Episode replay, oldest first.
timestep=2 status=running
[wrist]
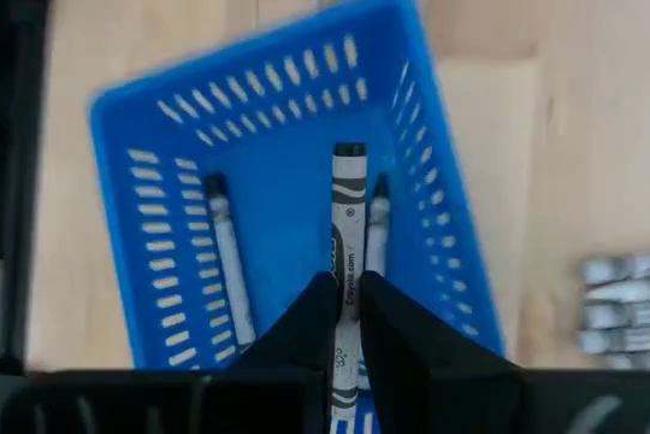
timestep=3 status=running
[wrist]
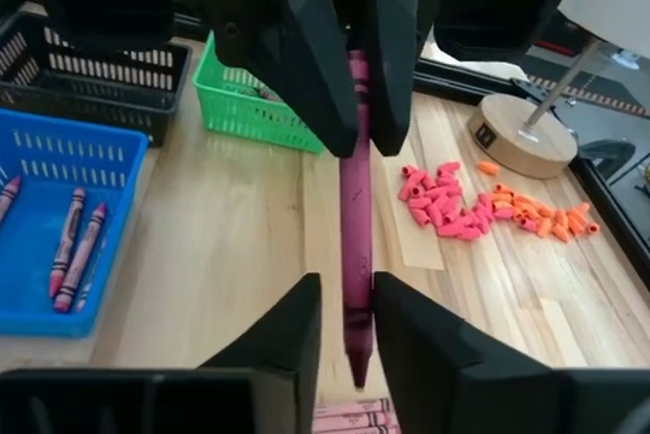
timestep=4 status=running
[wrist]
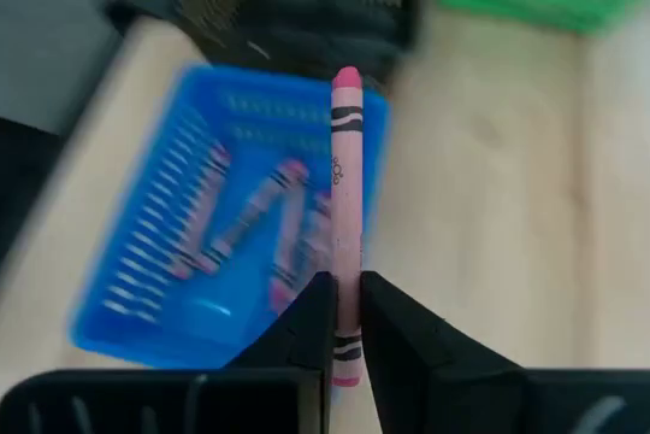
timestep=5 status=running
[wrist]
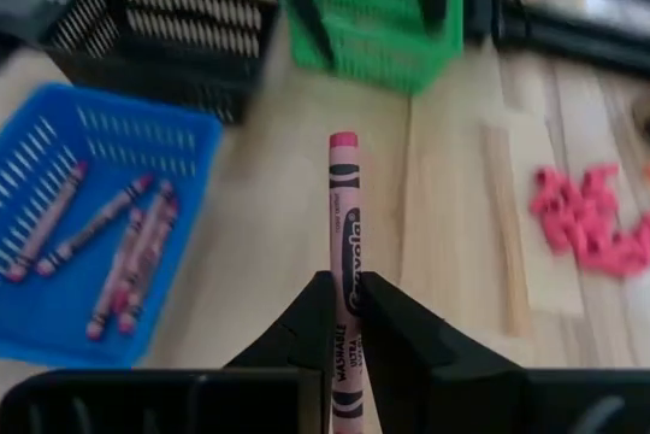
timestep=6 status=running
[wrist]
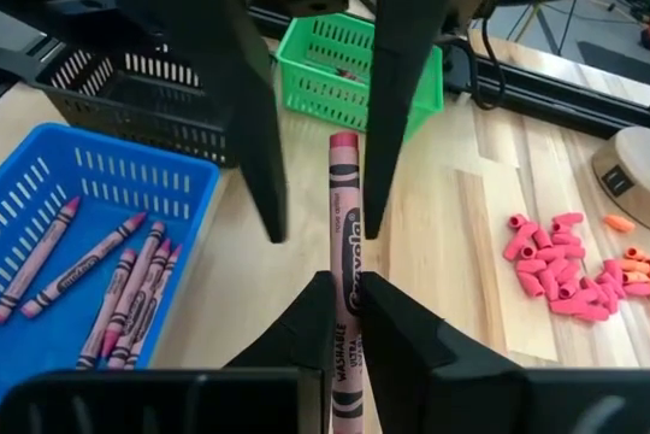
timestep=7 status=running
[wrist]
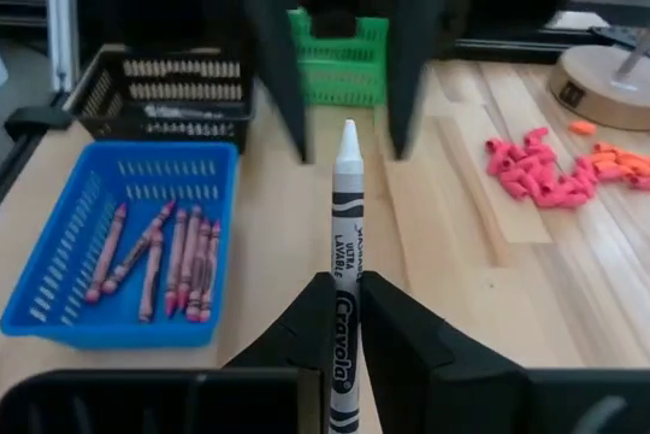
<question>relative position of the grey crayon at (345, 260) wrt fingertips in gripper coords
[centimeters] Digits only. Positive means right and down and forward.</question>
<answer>-0.3, -1.0, -0.4</answer>
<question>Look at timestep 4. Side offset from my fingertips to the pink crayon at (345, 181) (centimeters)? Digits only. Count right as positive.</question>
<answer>-0.3</answer>
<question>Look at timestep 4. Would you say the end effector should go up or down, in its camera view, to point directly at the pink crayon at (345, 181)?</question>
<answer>up</answer>
